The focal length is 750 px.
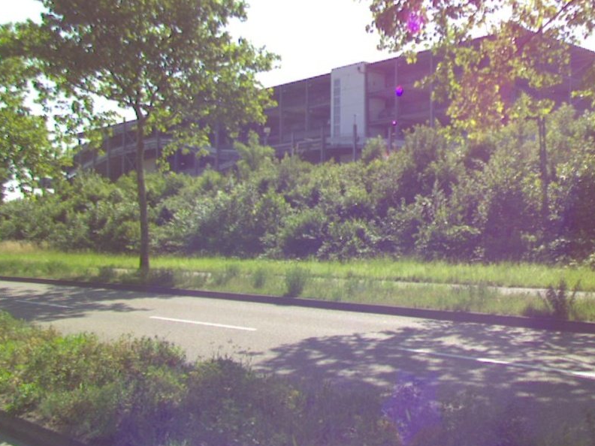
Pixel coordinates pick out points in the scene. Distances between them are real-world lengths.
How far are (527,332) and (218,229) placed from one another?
104 ft

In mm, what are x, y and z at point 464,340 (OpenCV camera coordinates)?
(2294, 1564, 10092)

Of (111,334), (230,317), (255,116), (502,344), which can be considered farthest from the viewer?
(255,116)

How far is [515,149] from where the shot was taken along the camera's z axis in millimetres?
33925

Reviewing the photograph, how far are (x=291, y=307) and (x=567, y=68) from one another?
733cm

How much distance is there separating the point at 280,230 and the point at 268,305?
22.4 meters

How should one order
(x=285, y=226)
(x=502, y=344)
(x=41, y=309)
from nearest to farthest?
(x=502, y=344) → (x=41, y=309) → (x=285, y=226)

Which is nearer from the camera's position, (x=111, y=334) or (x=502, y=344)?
(x=502, y=344)

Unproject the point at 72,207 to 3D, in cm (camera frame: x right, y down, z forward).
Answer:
(-1892, -126, 6554)

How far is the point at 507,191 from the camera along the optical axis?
28.1 metres

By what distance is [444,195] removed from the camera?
33516 millimetres

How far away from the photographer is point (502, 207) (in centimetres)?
2836

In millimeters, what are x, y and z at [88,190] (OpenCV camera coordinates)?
(-17909, -2725, 66674)

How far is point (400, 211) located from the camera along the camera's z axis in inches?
1248

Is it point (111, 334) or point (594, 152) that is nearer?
point (111, 334)

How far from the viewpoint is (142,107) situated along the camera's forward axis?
22.6m

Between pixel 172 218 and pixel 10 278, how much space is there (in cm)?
2516

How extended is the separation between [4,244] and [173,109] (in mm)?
44253

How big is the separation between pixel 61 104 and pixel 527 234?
54.3 ft

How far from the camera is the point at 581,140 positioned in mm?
29124

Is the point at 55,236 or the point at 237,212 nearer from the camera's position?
the point at 237,212

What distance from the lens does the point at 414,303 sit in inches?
534

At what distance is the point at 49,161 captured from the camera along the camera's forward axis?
118 feet
